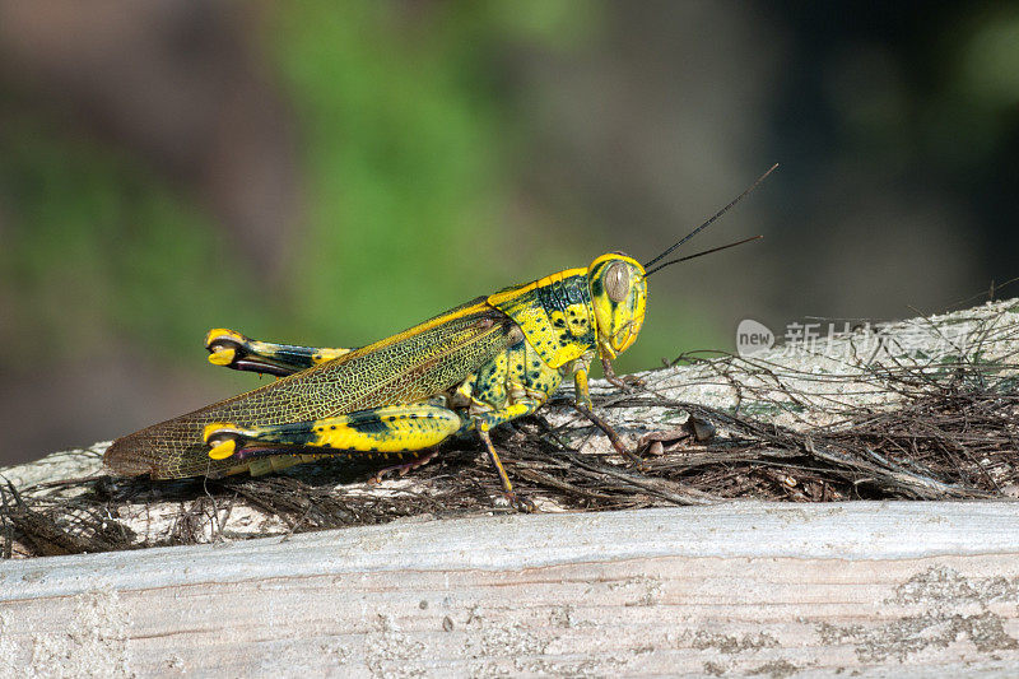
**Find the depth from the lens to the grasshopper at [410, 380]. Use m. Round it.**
Roughly 0.11 meters from the viewpoint.

